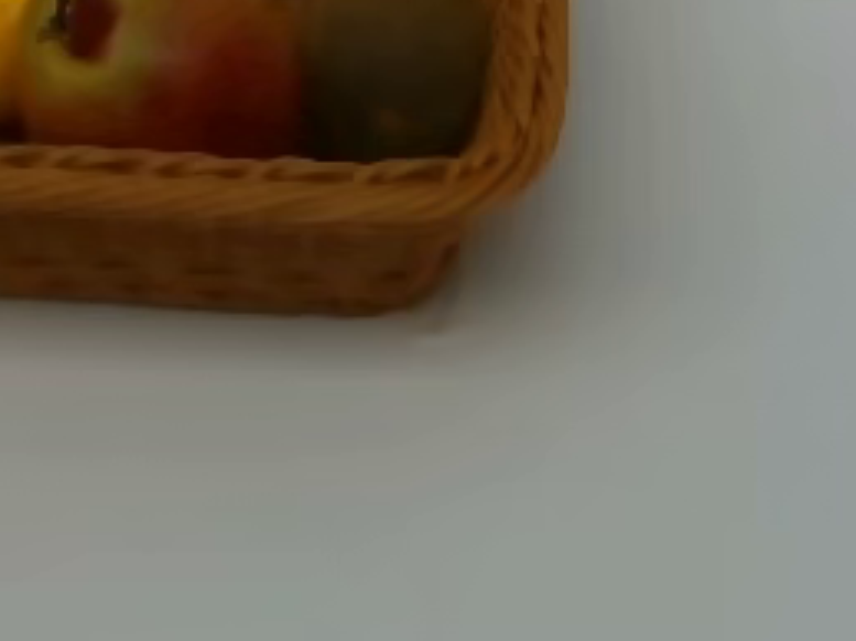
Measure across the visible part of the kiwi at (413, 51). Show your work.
True size ~ 5.3 cm
Endpoints: (302, 51), (490, 51)
Apparent size = 490 - 302 = 188 px
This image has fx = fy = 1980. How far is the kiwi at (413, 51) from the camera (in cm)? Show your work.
Depth = focal length * true size / apparent size = 1980 * 5.3 / 188 = 55.8 cm
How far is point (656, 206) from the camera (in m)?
0.60
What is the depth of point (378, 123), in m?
0.55
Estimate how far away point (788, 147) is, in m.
0.62
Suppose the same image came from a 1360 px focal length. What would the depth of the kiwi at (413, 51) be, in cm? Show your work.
Depth = focal length * true size / apparent size = 1360 * 5.3 / 188 = 38.3 cm
